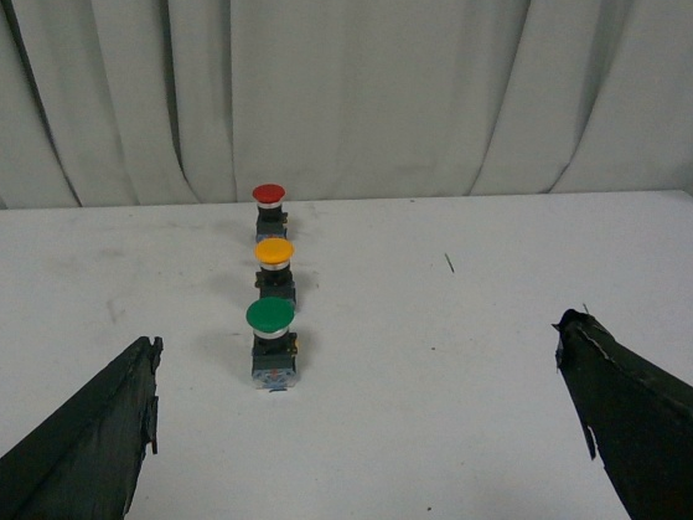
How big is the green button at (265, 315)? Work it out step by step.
Physical span: about 3.7 cm
Opposite edges: (247, 315), (293, 315)
Span in pixels = 293 - 247 = 46 px
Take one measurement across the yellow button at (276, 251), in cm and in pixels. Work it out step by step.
Physical span: about 3.7 cm
Opposite edges: (254, 251), (293, 251)
Span in pixels = 293 - 254 = 39 px
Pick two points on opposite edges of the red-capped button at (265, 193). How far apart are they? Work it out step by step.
Physical span: about 3.6 cm
Opposite edges: (253, 193), (284, 193)
Span in pixels = 284 - 253 = 31 px
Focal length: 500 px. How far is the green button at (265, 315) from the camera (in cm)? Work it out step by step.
Distance from the camera = focal length * physical span / span in pixels = 500 * 3.7 / 46 = 40.2 cm
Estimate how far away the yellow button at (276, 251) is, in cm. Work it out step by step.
Distance from the camera = focal length * physical span / span in pixels = 500 * 3.7 / 39 = 47.4 cm
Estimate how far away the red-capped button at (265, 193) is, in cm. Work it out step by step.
Distance from the camera = focal length * physical span / span in pixels = 500 * 3.6 / 31 = 58.1 cm
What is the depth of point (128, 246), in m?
0.630
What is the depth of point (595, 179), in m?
0.691
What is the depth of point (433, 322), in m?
0.492
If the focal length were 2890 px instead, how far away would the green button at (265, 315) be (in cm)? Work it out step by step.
Distance from the camera = focal length * physical span / span in pixels = 2890 * 3.7 / 46 = 232.5 cm
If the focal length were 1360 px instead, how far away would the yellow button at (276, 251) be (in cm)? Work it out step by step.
Distance from the camera = focal length * physical span / span in pixels = 1360 * 3.7 / 39 = 129.0 cm
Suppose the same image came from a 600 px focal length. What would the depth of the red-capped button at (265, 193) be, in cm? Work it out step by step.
Distance from the camera = focal length * physical span / span in pixels = 600 * 3.6 / 31 = 69.7 cm
